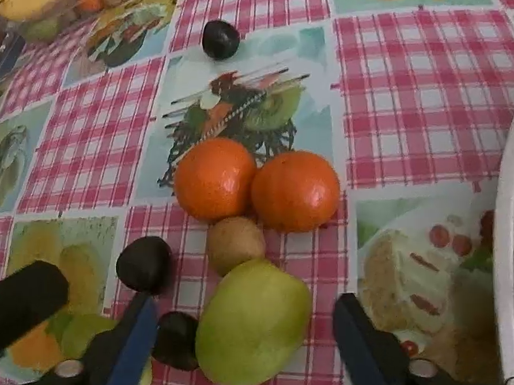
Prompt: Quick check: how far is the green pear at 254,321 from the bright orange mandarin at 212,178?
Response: ~6.3 centimeters

